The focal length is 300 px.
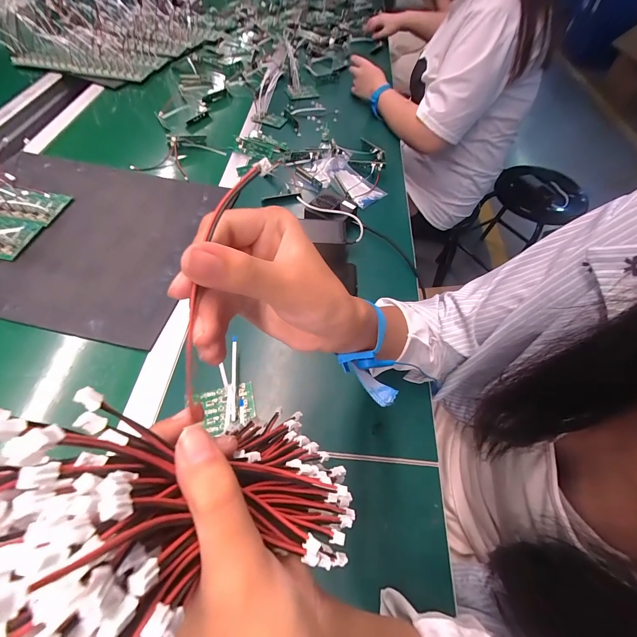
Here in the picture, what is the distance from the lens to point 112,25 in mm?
846

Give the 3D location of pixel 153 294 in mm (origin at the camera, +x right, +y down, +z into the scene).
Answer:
(-249, -37, 460)

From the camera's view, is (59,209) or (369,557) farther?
(59,209)

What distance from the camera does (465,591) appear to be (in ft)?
1.070

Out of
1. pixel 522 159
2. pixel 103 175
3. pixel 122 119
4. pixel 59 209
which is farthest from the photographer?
pixel 522 159

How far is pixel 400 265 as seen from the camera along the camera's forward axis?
0.520 meters

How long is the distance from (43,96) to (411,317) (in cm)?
110.4

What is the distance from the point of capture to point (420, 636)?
0.730 feet

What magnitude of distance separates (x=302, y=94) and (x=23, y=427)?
37.87 inches

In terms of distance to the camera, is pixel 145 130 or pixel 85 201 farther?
pixel 145 130

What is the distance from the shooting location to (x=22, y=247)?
0.496 metres

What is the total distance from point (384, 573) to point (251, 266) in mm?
352

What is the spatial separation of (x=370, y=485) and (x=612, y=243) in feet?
1.044

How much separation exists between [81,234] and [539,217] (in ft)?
4.251

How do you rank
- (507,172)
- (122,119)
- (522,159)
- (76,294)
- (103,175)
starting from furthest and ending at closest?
1. (522,159)
2. (507,172)
3. (122,119)
4. (103,175)
5. (76,294)

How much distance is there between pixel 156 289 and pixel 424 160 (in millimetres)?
726

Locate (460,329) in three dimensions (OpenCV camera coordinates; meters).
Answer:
(0.146, 0.011, 0.313)

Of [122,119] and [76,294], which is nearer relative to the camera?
[76,294]

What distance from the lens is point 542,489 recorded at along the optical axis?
0.249 m

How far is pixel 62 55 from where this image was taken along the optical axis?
30.44 inches

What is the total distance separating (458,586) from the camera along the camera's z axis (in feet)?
1.108

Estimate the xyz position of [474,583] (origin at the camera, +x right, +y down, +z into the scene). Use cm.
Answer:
(16.4, 27.8, 31.9)

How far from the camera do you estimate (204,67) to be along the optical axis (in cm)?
84.4
